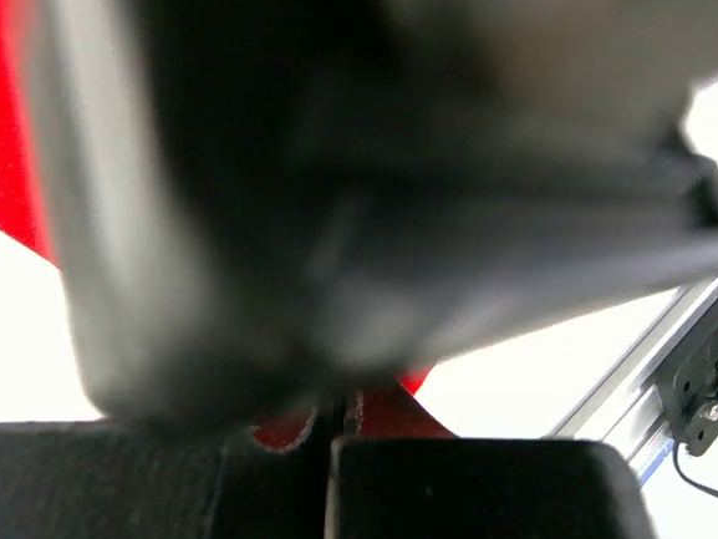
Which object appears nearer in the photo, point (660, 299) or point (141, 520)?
point (141, 520)

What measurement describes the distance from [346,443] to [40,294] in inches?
4.80

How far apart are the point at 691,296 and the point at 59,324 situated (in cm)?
29.4

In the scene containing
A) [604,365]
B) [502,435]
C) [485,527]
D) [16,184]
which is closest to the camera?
[485,527]

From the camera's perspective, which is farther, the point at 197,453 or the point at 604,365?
the point at 604,365

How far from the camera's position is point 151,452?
0.03 metres

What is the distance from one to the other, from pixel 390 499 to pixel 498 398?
0.19 metres

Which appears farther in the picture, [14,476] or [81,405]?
[81,405]

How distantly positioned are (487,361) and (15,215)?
6.53 inches

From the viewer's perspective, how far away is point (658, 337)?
253mm

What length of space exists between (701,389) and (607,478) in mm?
299

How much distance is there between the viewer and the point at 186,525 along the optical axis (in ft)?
0.10

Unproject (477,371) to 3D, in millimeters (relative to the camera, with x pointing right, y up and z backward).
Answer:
(48, -42, -197)

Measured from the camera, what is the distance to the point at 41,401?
12.9 cm

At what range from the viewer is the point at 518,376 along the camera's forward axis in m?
0.21

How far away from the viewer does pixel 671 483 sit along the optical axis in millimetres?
274

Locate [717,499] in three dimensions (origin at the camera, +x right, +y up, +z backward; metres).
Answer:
(0.233, -0.150, -0.304)

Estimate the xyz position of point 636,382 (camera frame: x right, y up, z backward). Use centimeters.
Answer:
(14.6, -6.0, -24.9)

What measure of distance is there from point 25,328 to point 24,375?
0.041ft

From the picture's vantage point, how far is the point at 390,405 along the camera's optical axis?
0.284 ft

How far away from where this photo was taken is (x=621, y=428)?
248 mm

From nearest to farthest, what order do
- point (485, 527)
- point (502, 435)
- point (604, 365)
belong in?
point (485, 527), point (502, 435), point (604, 365)

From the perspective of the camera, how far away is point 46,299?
12.6 centimetres
